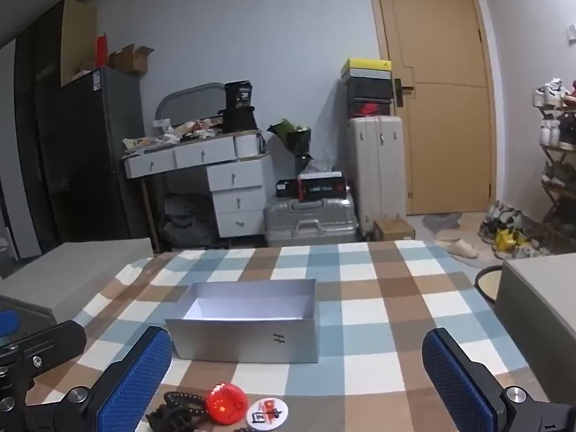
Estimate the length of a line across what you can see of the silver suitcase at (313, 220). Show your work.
Real size ≈ 47.0 cm
Edges: (264, 223), (356, 218)
Size in the image = √((356 − 264)² + (223 − 218)²) = 92 px
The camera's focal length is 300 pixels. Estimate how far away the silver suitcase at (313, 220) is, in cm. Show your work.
Depth = focal length × real size ÷ size in the image = 300 × 47.0 ÷ 92 = 153.3 cm
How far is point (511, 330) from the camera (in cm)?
34.7
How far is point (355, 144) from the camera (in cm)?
157.3
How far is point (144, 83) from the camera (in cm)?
193.2
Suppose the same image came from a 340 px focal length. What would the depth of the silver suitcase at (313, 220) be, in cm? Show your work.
Depth = focal length × real size ÷ size in the image = 340 × 47.0 ÷ 92 = 173.7 cm
